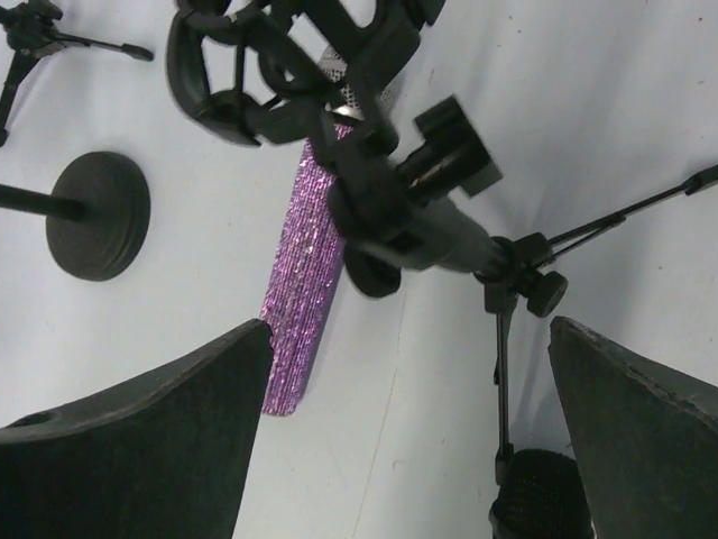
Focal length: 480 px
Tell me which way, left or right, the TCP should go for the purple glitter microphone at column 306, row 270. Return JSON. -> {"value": "left"}
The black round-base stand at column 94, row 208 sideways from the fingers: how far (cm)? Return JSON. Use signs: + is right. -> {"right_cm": -25.8}
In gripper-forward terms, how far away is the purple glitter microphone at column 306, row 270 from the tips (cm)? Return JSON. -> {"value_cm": 10.3}
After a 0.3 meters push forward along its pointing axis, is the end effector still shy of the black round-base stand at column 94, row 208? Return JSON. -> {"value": false}
